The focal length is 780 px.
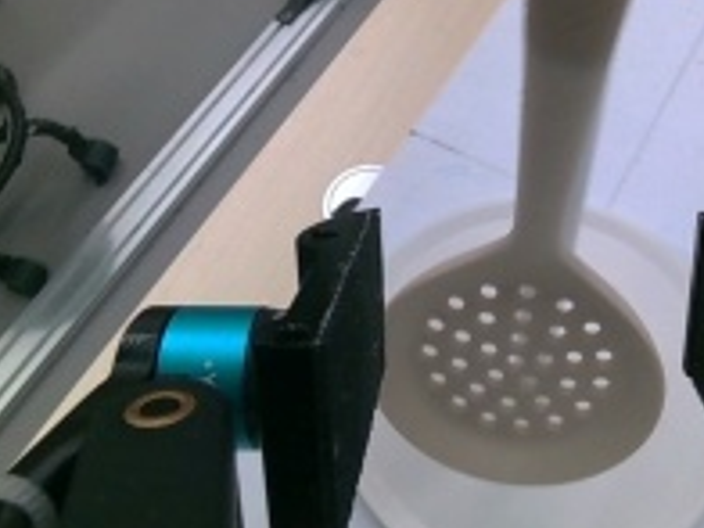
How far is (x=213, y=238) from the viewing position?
49.6cm

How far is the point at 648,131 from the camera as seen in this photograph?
45.7 centimetres

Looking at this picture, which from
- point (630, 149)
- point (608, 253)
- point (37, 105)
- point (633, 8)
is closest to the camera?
point (608, 253)

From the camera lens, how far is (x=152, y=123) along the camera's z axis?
1360 millimetres

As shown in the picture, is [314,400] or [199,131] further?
[199,131]

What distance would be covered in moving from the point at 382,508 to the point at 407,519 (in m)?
0.013

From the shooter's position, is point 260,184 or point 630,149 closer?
point 630,149

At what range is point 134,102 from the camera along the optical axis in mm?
1386

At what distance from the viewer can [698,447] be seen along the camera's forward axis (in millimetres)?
363

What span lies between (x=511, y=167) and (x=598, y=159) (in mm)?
52

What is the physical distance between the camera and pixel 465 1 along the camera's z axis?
54.5 cm

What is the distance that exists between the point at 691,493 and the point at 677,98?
0.800 ft

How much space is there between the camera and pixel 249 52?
138.3 cm

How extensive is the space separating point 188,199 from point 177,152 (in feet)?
0.283

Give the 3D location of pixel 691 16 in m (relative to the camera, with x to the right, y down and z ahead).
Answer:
(0.227, -0.166, 0.491)

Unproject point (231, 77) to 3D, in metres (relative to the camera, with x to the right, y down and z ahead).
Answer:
(-0.201, -0.321, 1.368)

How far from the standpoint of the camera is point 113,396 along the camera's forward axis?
0.075 meters

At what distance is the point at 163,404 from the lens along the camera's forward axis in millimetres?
74

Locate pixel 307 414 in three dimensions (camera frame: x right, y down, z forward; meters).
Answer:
(-0.004, 0.015, 0.080)

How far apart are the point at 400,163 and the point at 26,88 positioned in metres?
1.152

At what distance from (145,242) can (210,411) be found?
1.229 meters

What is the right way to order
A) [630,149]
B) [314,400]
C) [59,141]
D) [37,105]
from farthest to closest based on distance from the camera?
[37,105], [59,141], [630,149], [314,400]

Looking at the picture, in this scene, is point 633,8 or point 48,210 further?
point 48,210
